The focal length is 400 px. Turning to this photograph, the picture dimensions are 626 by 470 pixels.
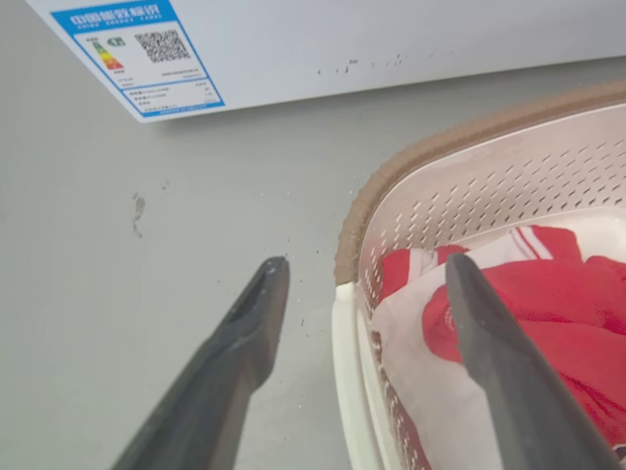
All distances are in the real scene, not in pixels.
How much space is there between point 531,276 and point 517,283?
0.034 ft

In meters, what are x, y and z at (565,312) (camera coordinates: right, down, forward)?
(0.150, 0.046, 0.213)

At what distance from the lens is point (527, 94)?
1.177 feet

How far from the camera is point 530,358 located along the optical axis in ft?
0.214

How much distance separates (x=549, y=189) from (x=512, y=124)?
0.097 m

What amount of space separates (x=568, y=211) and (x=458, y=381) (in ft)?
0.588

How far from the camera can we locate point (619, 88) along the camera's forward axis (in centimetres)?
18.0

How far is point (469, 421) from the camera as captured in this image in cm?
21.4

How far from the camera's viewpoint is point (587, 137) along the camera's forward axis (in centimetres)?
21.1

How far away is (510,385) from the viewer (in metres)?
0.062

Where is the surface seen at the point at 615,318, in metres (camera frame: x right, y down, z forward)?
(0.191, 0.053, 0.220)

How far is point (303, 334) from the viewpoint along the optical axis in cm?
31.8

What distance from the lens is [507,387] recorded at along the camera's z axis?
63mm

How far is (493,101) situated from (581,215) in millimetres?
139

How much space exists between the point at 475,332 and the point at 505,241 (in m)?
0.204

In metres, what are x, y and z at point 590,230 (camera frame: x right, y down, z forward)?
(0.236, -0.004, 0.302)

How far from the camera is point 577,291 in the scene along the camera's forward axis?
0.715 ft
